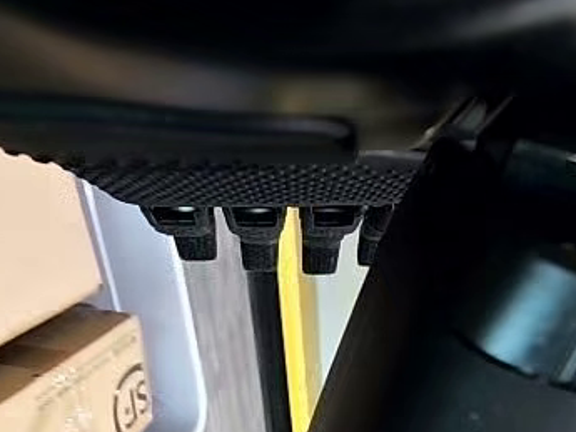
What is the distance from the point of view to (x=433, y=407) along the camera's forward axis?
6.0cm

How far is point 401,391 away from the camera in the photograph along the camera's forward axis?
63mm

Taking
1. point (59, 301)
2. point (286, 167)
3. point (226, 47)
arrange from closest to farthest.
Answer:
point (226, 47) → point (286, 167) → point (59, 301)

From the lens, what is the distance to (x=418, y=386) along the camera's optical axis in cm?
6.1

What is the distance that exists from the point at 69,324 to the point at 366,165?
0.471 metres

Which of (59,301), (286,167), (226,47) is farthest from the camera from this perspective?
(59,301)

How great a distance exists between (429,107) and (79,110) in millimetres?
39

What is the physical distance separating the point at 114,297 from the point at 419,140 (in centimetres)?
53.7

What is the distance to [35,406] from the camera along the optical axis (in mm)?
385

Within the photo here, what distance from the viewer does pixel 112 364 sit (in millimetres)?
471

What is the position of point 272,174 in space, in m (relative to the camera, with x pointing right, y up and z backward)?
(-0.002, 0.007, -0.092)

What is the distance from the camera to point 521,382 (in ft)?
0.183

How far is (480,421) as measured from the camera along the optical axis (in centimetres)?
5.8

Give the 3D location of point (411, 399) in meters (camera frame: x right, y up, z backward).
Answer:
(0.016, -0.023, -0.062)

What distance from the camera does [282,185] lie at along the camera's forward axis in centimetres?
9.8

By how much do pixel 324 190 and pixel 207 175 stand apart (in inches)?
0.89

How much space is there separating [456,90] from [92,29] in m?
0.037

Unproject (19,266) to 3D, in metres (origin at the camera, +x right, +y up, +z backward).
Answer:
(-0.220, -0.042, -0.420)

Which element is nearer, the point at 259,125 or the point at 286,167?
the point at 259,125

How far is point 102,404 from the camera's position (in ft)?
1.483

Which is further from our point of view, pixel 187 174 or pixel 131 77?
pixel 187 174

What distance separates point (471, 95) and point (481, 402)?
0.035 m

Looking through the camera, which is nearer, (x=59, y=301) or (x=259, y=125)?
(x=259, y=125)
